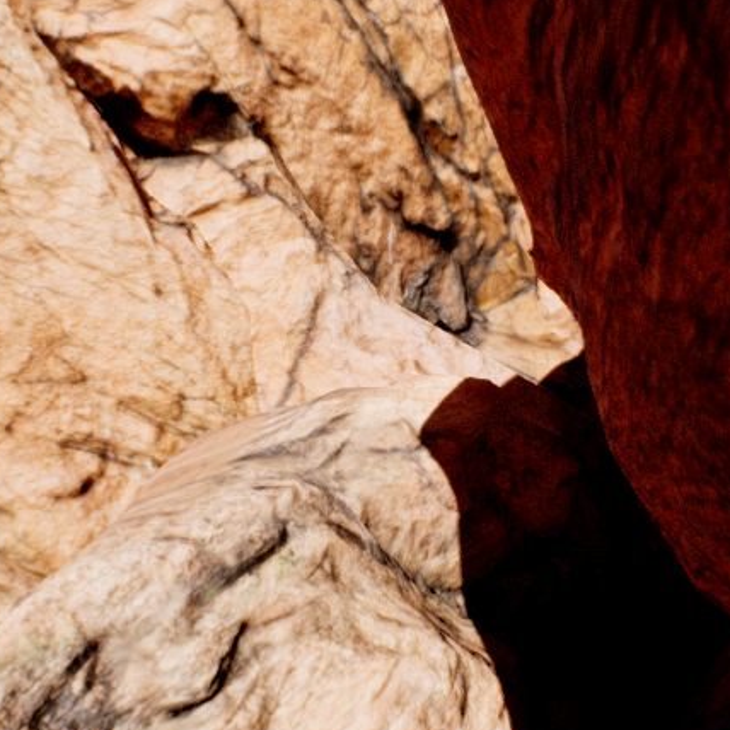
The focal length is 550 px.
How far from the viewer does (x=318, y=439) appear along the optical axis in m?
8.99

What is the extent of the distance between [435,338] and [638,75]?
1346 cm

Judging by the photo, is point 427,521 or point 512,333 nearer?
point 427,521

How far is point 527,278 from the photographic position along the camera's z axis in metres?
24.4

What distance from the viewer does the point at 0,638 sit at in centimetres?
615

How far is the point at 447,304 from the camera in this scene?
23606mm

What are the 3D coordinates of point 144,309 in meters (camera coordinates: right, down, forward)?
(-5.05, -1.32, 13.22)

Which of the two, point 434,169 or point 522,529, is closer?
point 522,529

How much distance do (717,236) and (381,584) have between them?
7.23 meters

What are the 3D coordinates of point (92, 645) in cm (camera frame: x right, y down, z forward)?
(-296, 310, 648)

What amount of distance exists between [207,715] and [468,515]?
471 centimetres

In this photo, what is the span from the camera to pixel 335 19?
19544 mm

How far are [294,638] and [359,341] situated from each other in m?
9.11

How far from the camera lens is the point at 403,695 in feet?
22.1

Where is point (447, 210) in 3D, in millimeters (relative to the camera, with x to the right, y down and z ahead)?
(3619, -6581, 22708)

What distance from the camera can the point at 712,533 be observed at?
2756 millimetres

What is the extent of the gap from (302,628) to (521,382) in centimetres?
904

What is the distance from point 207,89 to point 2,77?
5230mm

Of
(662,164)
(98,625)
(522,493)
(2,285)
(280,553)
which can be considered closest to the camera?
(662,164)

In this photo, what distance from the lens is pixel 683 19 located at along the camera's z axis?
1744mm

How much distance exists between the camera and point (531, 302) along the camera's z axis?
79.1 feet

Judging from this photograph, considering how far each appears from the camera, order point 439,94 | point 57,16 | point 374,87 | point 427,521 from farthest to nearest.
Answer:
1. point 439,94
2. point 374,87
3. point 57,16
4. point 427,521

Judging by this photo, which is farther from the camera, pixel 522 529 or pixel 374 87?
pixel 374 87
